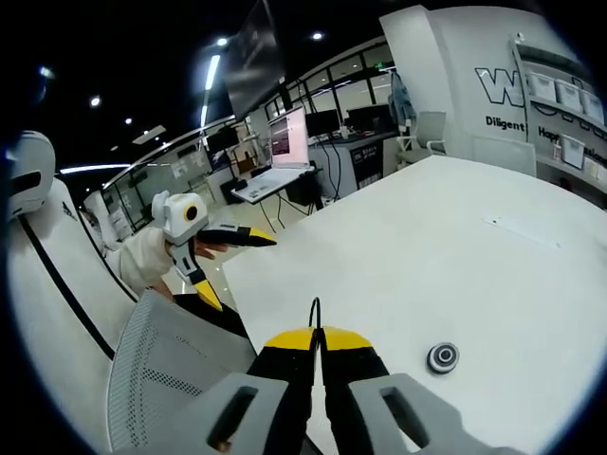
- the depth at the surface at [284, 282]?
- Around 406 mm
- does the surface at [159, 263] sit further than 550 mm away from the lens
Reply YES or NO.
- NO
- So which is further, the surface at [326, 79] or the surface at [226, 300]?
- The surface at [326, 79]
